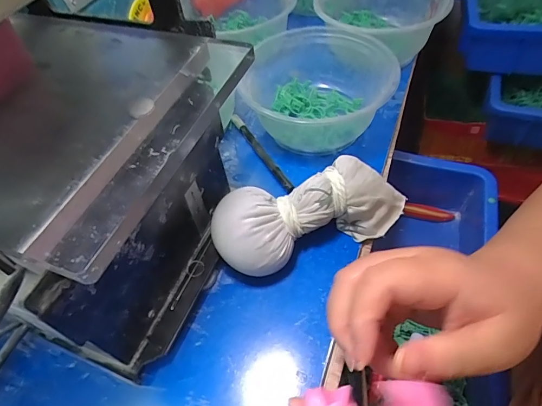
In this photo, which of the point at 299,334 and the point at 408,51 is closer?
the point at 299,334

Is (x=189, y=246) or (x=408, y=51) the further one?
(x=408, y=51)

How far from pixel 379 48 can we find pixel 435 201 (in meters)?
0.205

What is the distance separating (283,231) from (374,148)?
141 millimetres

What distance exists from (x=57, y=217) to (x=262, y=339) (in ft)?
0.528

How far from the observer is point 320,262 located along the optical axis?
281 millimetres

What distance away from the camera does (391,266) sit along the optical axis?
18.3 cm

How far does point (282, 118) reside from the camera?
28.9 centimetres

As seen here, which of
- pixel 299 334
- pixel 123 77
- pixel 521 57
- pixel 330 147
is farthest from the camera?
pixel 521 57

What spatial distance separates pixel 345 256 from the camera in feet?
0.926

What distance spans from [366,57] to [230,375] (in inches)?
11.55

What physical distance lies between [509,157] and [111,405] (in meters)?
0.661

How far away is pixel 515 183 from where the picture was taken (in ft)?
2.170

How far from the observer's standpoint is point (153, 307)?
0.244 m

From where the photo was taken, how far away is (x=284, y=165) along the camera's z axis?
34.5cm

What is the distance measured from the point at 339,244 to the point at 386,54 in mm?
176

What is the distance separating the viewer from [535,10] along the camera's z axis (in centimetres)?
55.4

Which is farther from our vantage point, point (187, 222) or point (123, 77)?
point (187, 222)

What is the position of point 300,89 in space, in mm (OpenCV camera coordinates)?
(30, -116, 386)

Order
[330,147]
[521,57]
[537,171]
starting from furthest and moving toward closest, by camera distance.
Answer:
[537,171] > [521,57] > [330,147]

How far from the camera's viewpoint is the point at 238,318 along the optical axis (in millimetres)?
262

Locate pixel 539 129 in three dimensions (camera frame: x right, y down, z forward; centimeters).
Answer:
(36.0, -9.9, 50.7)

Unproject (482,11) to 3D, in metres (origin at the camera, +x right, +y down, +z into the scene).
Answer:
(0.316, -0.286, 0.562)
